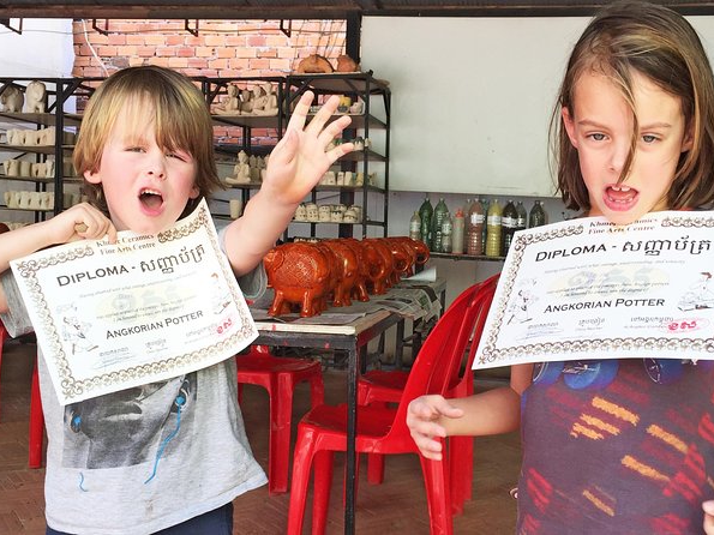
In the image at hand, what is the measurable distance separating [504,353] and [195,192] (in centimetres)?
65

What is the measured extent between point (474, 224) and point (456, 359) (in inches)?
138

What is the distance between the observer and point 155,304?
129 centimetres

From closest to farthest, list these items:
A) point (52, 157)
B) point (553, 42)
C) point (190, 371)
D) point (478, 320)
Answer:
point (190, 371)
point (478, 320)
point (553, 42)
point (52, 157)

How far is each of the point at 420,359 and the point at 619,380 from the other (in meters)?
1.37

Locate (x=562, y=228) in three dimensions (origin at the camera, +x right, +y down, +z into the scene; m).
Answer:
(0.30, -0.06, 1.12)

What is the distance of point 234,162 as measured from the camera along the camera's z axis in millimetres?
7232

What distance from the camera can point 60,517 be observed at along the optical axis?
4.14ft

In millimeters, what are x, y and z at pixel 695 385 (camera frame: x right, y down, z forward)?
(460, 161, 1020)

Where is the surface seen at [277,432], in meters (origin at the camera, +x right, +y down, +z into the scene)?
(-0.35, 0.73, 3.35)

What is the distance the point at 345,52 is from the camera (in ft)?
22.7

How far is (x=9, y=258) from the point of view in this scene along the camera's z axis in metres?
1.22

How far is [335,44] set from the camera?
25.3 ft

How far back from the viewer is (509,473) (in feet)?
12.5

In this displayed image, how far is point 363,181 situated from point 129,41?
390 cm

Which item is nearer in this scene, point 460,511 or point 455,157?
point 460,511

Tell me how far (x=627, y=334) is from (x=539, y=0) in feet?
17.8

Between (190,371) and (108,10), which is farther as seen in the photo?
(108,10)

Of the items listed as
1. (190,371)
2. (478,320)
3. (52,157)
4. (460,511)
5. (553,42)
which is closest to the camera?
(190,371)

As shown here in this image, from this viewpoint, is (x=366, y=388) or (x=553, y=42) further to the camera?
(x=553, y=42)

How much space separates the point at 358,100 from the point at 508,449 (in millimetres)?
3279

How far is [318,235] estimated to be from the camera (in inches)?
282

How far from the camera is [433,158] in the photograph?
6267mm
